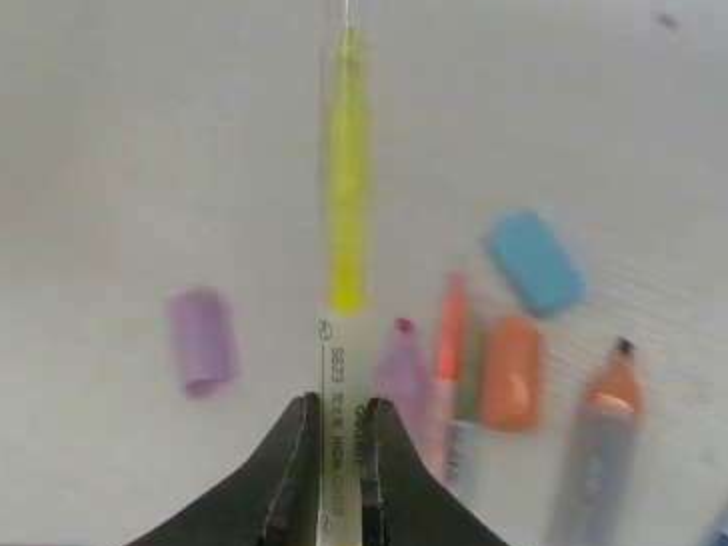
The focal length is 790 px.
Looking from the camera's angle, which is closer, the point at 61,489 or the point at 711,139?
the point at 711,139

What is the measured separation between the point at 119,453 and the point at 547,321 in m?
0.202

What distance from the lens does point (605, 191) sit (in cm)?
32.3

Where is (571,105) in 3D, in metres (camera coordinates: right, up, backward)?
(0.087, 0.070, -0.333)

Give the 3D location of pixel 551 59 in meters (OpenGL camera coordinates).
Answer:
(0.080, 0.091, -0.339)

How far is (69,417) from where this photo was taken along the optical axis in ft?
1.205

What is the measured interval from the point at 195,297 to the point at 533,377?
0.152m

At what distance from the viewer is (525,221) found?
317 mm

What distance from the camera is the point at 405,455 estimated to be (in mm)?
111

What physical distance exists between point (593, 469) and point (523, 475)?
0.029 meters

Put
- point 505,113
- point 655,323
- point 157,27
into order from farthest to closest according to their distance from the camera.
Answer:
point 157,27 > point 505,113 > point 655,323

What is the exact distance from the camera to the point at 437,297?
33.3cm

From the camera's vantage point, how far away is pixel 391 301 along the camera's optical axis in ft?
1.108

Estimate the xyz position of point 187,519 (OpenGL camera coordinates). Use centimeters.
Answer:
(-2.0, -2.8, -8.8)

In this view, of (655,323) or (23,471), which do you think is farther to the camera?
(23,471)

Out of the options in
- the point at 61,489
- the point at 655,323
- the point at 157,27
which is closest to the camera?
the point at 655,323

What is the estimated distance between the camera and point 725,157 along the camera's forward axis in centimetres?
31.4

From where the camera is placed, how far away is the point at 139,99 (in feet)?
1.266

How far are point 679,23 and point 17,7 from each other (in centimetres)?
32.1

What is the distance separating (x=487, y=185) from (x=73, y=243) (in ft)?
0.654

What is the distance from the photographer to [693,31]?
32.6 cm

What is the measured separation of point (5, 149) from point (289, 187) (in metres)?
0.154

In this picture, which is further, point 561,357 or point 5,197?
point 5,197
